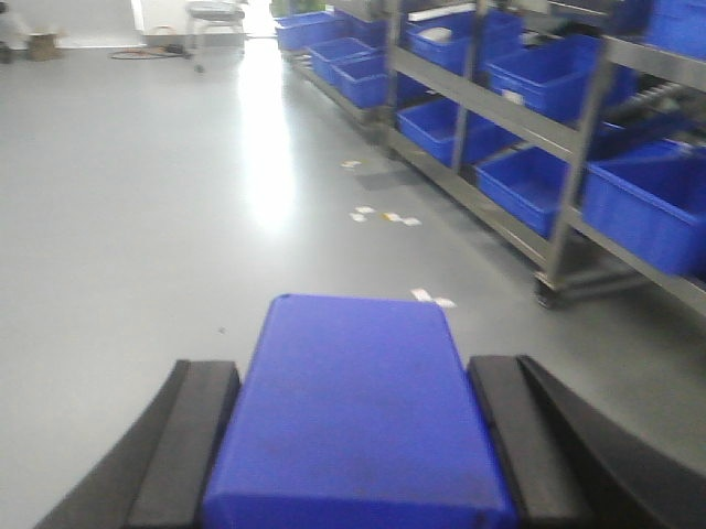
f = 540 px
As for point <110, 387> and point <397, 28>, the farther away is point <397, 28>.
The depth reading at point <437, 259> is 2.06m.
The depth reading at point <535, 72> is 1.99m.
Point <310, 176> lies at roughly 2.66m from the camera.
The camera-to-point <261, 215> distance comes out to 2.31m.
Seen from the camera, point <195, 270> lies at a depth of 1.94m.
